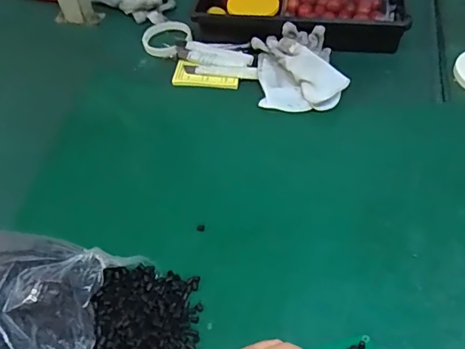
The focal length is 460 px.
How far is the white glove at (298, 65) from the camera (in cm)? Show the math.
Endpoints: (257, 79), (349, 79)
Actual span ≈ 14.6 cm
Span in the image = 349 − 257 = 92 px
Distance from the camera = focal length × actual span / span in the image = 460 × 14.6 / 92 = 73.0 cm
